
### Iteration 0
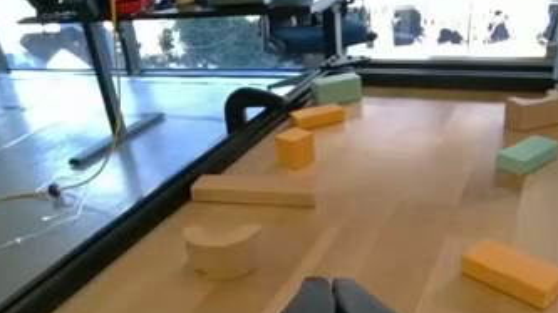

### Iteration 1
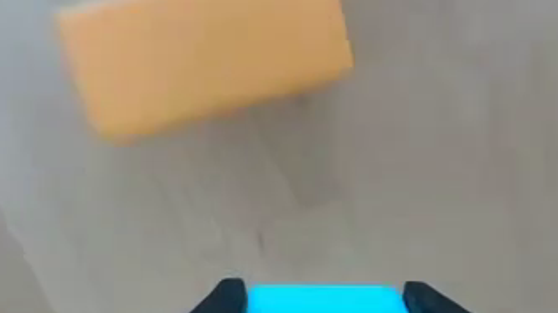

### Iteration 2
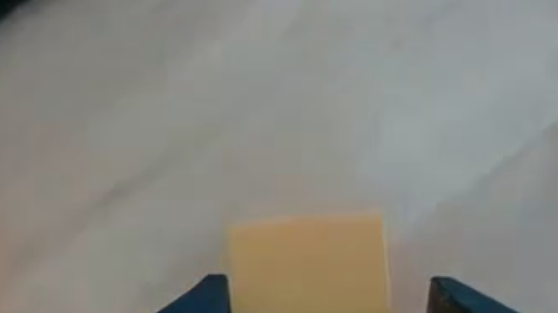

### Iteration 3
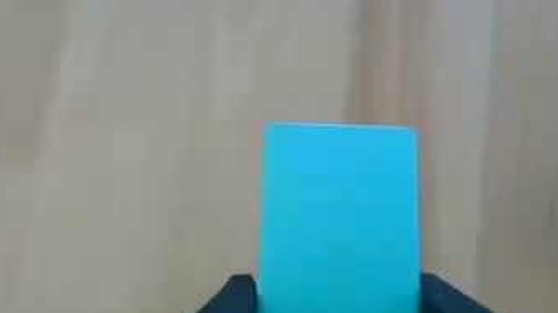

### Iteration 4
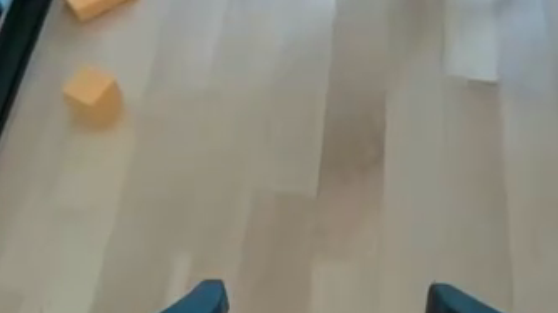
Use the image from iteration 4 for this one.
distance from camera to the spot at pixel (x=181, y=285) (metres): 0.4
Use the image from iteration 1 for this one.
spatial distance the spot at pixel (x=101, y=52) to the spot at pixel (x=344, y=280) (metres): 0.1
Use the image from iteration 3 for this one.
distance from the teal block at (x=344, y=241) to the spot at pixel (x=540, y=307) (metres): 0.1
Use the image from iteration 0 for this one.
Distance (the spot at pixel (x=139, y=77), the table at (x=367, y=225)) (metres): 4.4
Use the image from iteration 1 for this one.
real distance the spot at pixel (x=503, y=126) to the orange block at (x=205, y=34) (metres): 0.1
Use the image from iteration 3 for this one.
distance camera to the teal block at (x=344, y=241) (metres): 0.1
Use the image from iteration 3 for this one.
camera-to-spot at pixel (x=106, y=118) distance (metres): 0.2
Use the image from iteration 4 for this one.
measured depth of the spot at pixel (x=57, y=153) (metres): 0.4
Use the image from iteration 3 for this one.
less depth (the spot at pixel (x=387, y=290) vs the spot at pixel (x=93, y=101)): spot at pixel (x=387, y=290)
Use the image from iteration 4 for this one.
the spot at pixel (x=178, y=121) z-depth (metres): 0.4
